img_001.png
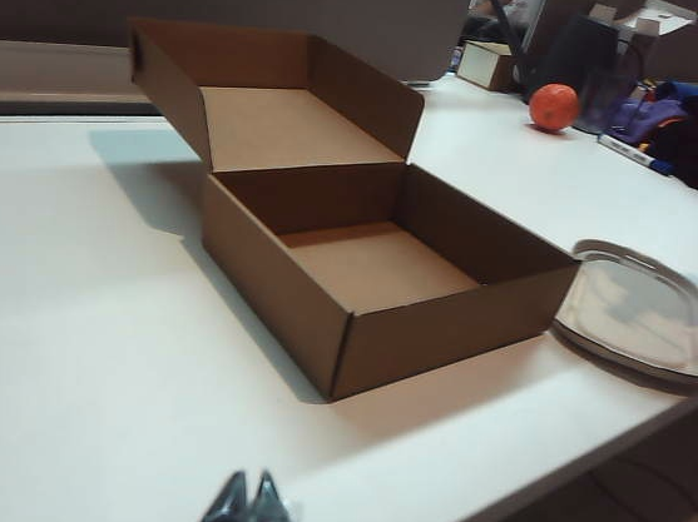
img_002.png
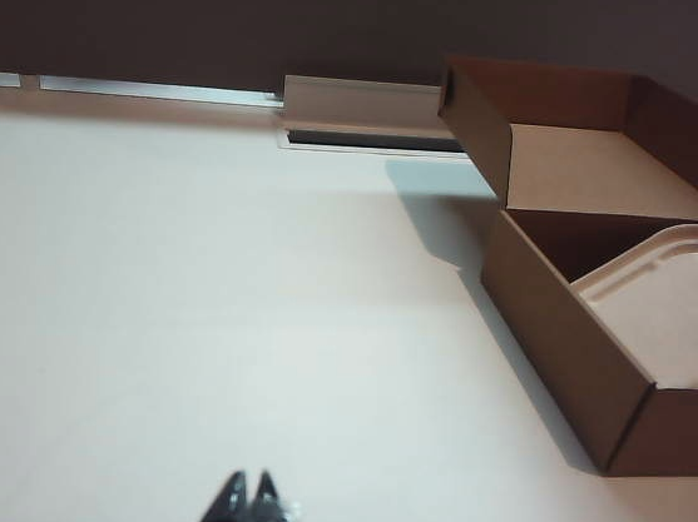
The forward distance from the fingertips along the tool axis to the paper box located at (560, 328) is 8.4 inches.
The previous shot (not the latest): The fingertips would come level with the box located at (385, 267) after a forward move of 13.6 inches.
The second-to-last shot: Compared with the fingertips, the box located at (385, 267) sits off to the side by 2.8 inches to the right.
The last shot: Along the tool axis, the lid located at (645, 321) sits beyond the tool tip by 9.8 inches.
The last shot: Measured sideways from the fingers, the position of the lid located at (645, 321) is 9.0 inches to the right.
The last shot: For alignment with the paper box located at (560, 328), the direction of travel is right.
